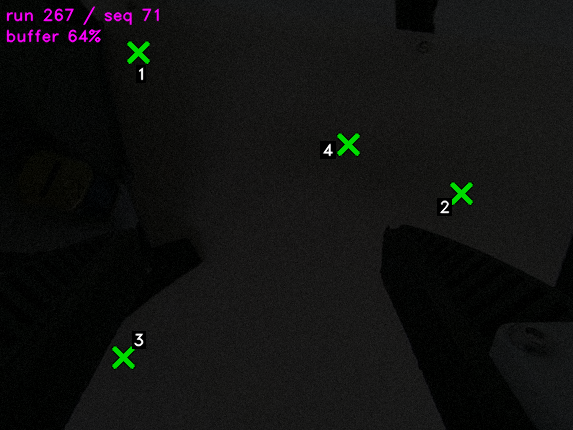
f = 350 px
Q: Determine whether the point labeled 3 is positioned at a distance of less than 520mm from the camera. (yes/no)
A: Yes.
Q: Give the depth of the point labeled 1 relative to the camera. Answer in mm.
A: 481mm.
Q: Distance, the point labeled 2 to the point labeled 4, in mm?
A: 109mm.
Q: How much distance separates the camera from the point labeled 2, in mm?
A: 290mm.
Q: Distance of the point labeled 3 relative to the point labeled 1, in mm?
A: 392mm.
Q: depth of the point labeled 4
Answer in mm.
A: 337mm.
